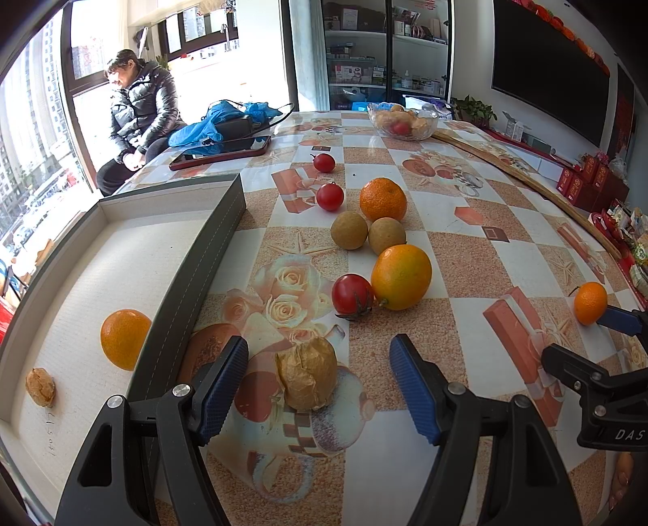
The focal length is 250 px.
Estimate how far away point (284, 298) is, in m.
0.144
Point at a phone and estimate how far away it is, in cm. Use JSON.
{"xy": [250, 147], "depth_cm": 32.0}
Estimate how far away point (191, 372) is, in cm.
11.4
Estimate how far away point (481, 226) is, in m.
0.187
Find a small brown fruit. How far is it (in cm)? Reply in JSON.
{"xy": [349, 229], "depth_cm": 15.7}
